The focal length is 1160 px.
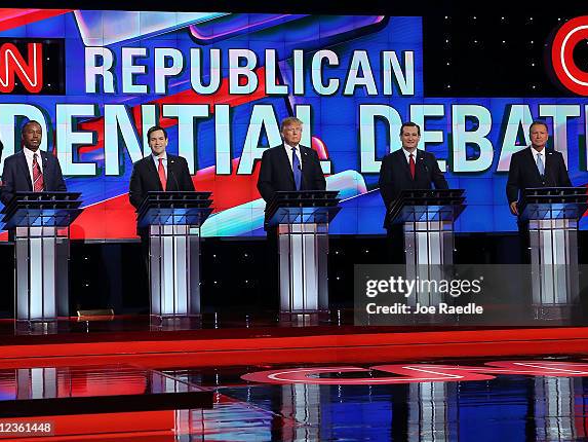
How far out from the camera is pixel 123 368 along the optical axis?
6429 millimetres

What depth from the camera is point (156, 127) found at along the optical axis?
10.8m

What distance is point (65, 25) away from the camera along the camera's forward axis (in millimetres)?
11898

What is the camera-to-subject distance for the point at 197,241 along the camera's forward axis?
9.44 metres

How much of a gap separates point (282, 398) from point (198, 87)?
639 centimetres

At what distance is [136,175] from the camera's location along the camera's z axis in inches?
428

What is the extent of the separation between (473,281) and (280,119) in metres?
3.37

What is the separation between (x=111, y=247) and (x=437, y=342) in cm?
416

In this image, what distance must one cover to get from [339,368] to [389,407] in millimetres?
2028

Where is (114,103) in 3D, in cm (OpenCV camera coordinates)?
(-184, -121, 1192)

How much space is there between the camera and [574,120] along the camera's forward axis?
12.7m

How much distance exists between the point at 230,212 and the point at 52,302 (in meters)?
3.25

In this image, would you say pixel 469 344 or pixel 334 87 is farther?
pixel 334 87

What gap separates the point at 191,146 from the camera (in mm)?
12003

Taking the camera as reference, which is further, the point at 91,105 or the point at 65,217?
the point at 91,105

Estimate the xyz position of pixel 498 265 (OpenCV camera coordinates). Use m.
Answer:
(1.98, 0.43, 11.25)

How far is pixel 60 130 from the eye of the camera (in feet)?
38.8

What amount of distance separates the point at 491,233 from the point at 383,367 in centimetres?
495

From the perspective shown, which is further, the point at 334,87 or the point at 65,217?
the point at 334,87

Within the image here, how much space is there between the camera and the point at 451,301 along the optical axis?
9574 millimetres

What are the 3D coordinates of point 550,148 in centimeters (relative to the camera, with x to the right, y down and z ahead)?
(270, -76, 1221)
